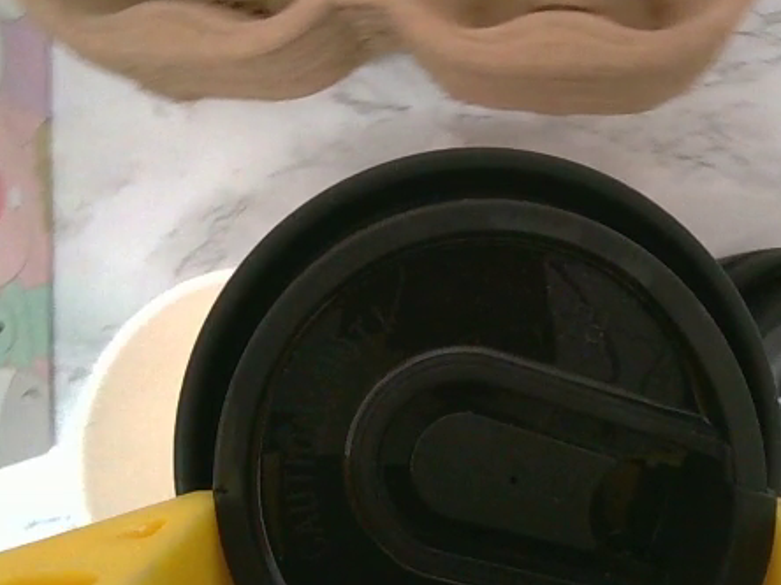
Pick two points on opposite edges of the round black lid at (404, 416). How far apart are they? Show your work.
True size: about 8.0 cm
Endpoints: (178, 416), (771, 416)
Size in pixels = 771 - 178 = 593 px
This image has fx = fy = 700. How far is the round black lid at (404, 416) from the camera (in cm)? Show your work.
Distance from the camera = focal length * true size / size in pixels = 700 * 8.0 / 593 = 9.4 cm
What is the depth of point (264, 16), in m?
0.232
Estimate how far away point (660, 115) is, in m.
0.256
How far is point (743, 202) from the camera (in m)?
0.252
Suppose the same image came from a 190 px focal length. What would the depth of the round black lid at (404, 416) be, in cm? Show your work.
Distance from the camera = focal length * true size / size in pixels = 190 * 8.0 / 593 = 2.6 cm
